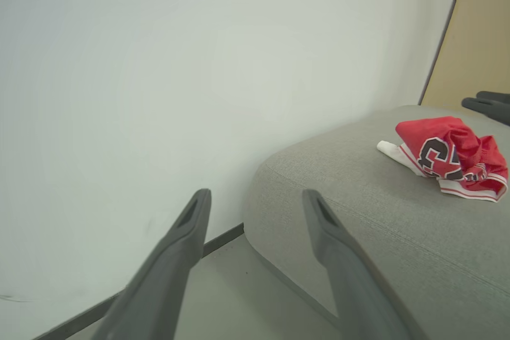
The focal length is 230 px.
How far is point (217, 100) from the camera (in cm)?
49.6
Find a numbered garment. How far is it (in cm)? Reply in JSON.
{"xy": [443, 151], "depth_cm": 31.8}
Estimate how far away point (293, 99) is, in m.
0.658
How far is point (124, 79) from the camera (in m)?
0.365
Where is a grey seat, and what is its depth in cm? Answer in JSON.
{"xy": [466, 254], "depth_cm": 28.7}
